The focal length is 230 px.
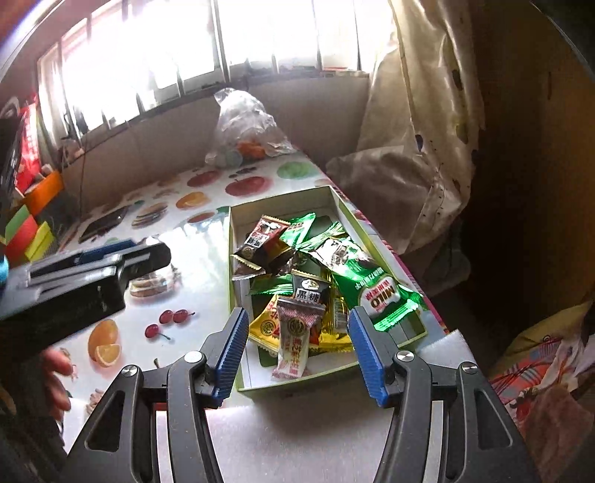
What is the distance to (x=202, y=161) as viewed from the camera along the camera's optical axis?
0.60 m

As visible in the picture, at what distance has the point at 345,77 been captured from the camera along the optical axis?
21.43 inches

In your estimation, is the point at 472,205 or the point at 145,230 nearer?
the point at 145,230

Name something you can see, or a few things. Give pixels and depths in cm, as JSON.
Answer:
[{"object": "snack box", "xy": [232, 260], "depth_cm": 23.7}]

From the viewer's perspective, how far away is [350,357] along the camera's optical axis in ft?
0.57

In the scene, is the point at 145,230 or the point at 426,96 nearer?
the point at 145,230

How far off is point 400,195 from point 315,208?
33.2 cm

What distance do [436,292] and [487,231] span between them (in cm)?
27.8

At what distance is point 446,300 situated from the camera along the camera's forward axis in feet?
2.31

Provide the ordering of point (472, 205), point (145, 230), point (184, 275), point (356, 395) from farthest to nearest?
point (472, 205) → point (145, 230) → point (184, 275) → point (356, 395)

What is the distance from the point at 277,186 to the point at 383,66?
20.71 inches

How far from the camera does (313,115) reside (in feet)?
1.98

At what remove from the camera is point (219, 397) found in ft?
0.21

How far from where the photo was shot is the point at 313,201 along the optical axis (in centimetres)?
32.6

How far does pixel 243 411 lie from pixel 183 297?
153 mm

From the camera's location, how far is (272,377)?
0.17 m

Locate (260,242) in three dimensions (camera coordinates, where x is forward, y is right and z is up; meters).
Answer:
(0.232, -0.037, 0.011)

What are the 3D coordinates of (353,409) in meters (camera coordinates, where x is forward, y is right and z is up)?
(0.140, 0.043, -0.118)
